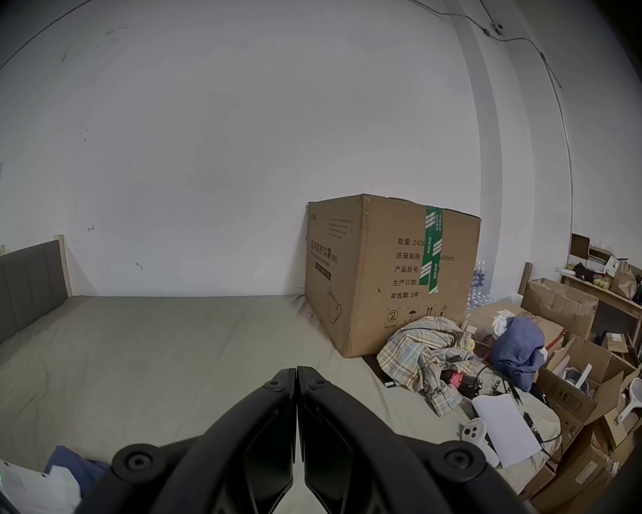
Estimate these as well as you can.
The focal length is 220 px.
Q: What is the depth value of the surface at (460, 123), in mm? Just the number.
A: 1355
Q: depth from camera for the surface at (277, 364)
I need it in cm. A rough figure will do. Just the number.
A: 60
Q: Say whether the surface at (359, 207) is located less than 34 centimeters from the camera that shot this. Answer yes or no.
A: No.
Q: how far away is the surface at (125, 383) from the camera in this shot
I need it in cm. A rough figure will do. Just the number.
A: 37
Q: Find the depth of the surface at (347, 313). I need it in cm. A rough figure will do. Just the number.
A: 68
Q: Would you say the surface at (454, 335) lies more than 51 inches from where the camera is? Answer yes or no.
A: No.
